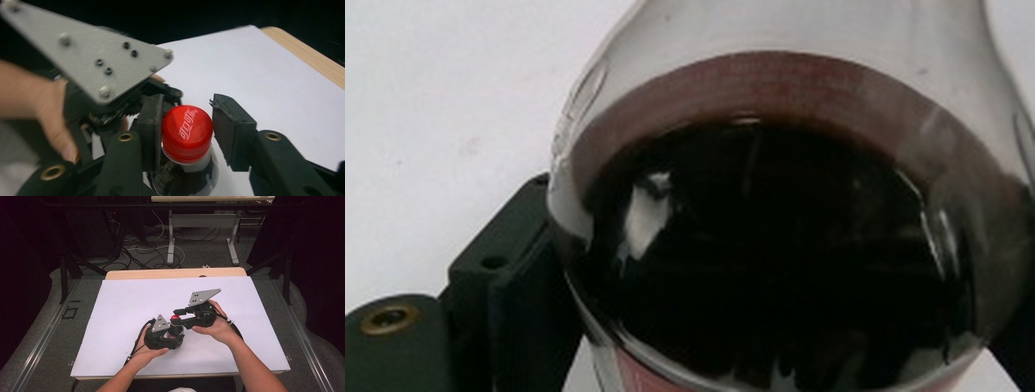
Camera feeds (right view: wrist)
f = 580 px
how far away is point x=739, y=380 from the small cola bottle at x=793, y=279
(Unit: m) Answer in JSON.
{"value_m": 0.014}
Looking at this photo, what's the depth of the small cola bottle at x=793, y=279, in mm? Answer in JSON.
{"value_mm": 66}
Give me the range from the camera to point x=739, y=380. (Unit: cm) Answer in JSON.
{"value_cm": 6.9}
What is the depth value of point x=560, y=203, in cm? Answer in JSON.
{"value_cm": 8.2}
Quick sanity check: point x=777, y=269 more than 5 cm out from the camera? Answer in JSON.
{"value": true}
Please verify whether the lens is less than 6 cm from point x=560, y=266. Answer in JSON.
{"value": false}
